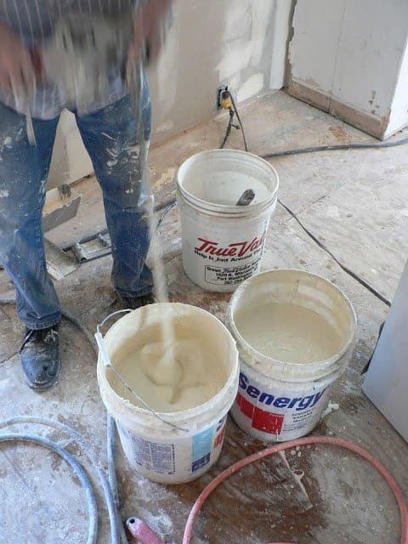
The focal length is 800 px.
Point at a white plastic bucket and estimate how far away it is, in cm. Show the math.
Pixel: (184, 427)
Edge pixels: (164, 304), (174, 483)
Size in pixels = √((174 - 164)² + (483 - 304)²) = 179 px
Actual size ≈ 40.3 cm
Distance = focal length · actual size / size in pixels = 800 · 40.3 / 179 = 180.1 cm
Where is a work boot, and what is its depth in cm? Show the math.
Pixel: (41, 357)
Edge pixels: (40, 390), (41, 329)
Size in pixels = √((41 - 40)² + (390 - 329)²) = 61 px
Actual size ≈ 15.9 cm
Distance = focal length · actual size / size in pixels = 800 · 15.9 / 61 = 208.5 cm
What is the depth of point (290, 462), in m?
1.95
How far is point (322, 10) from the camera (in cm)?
285.9
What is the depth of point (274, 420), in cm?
191.4
